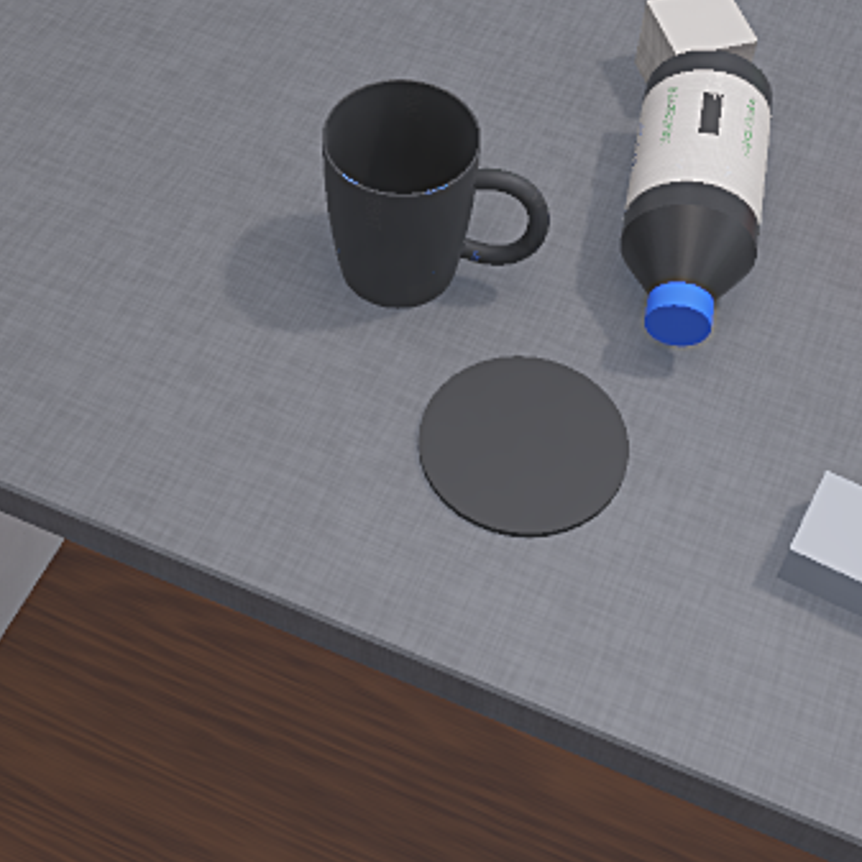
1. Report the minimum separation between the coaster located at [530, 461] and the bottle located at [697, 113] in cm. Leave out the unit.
3.3
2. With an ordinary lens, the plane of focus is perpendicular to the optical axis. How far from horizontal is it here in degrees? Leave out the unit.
33
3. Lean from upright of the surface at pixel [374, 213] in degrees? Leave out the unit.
1
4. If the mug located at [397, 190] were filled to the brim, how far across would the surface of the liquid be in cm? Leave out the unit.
6.9
